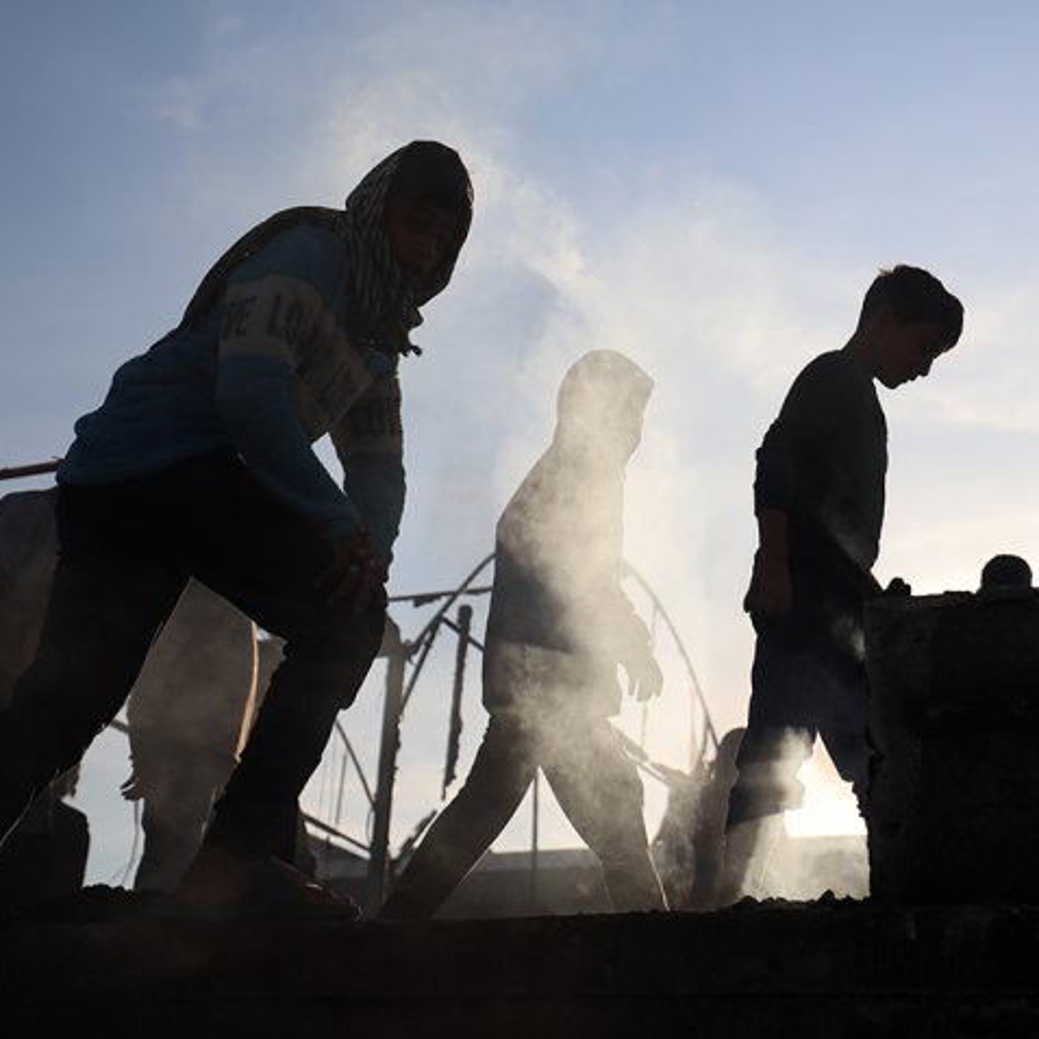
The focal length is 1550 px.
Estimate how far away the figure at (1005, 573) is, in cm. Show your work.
Endpoints: (979, 573), (1033, 573)
Physical span ≈ 25.3 cm
Span in the image = 1033 - 979 = 54 px
Distance = focal length · physical span / span in the image = 1550 · 25.3 / 54 = 726.2 cm
